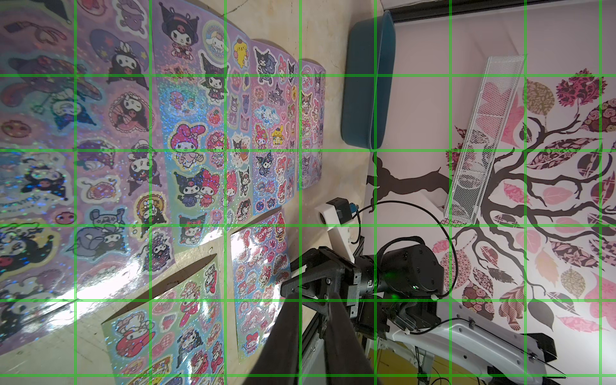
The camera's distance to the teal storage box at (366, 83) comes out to 39.5 centimetres.
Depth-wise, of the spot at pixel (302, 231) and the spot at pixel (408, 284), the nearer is the spot at pixel (408, 284).
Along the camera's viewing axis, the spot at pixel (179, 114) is 15.1 centimetres out.
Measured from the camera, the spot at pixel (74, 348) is 12.3 centimetres away.
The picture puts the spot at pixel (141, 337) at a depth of 15.5 centimetres.
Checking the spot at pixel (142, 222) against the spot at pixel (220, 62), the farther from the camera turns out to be the spot at pixel (220, 62).
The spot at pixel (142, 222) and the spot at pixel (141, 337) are 8.2 centimetres apart.
